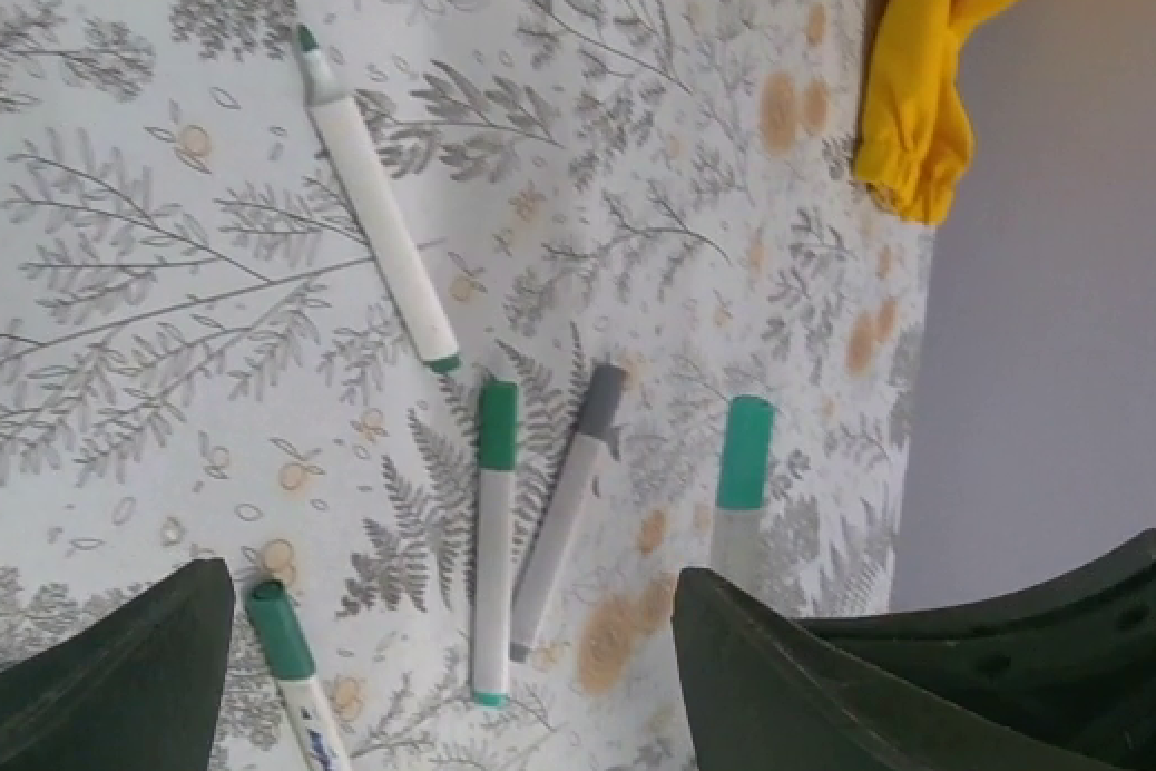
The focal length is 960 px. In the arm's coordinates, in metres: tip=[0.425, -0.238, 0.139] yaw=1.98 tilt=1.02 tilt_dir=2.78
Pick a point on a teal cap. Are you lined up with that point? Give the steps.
Teal cap: pixel (502, 391)
Going straight down, the gripper lands at: (64, 458)
Gap right in the image ≈ 0.153 m
Gap up in the image ≈ 0.001 m
Image right, in the arm's axes = (cos(yaw), sin(yaw)) = (cos(1.98), sin(1.98)) = (-0.398, 0.917)
Image up, in the arm's axes = (-sin(yaw), cos(yaw)) = (-0.917, -0.398)
Move = gap right × image right + gap up × image up = 0.153 × (-0.398, 0.917) + 0.001 × (-0.917, -0.398) = (-0.062, 0.140) m
Goal = tip + move = (0.425, -0.238) + (-0.062, 0.140) = (0.363, -0.098) m
Distance to move = √((-0.062)² + 0.140²) = 0.153 m
Lined up (within 0.02 m)? 0.153 ≥ 0.02, so no
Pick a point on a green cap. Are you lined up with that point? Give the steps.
Green cap: pixel (272, 613)
Going straight down, the gripper lands at: (64, 458)
Gap right in the image ≈ 0.055 m
Gap up in the image ≈ -0.054 m
Image right, in the arm's axes = (cos(yaw), sin(yaw)) = (cos(1.98), sin(1.98)) = (-0.398, 0.917)
Image up, in the arm's axes = (-sin(yaw), cos(yaw)) = (-0.917, -0.398)
Move = gap right × image right + gap up × image up = 0.055 × (-0.398, 0.917) + (-0.054) × (-0.917, -0.398) = (0.028, 0.072) m
Goal = tip + move = (0.425, -0.238) + (0.028, 0.072) = (0.453, -0.166) m
Distance to move = √(0.028² + 0.072²) = 0.077 m
Lined up (within 0.02 m)? 0.077 ≥ 0.02, so no
